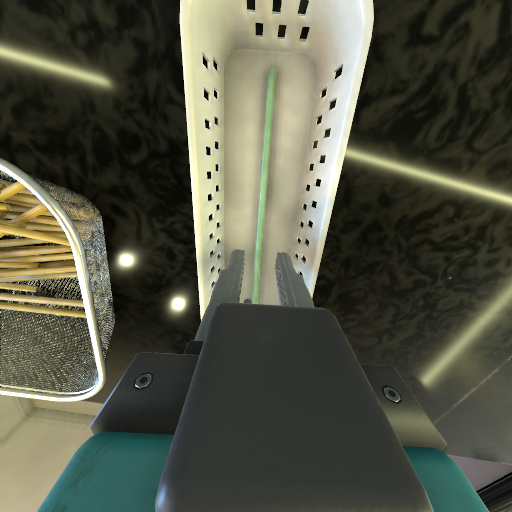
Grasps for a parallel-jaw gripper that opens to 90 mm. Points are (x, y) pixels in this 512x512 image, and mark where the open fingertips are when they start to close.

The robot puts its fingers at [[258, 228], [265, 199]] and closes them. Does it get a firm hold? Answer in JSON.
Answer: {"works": false, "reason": "too_narrow"}

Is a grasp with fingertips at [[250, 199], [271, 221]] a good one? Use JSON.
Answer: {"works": false, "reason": "slips"}

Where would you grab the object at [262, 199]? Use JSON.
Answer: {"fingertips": [[245, 210], [276, 212]]}

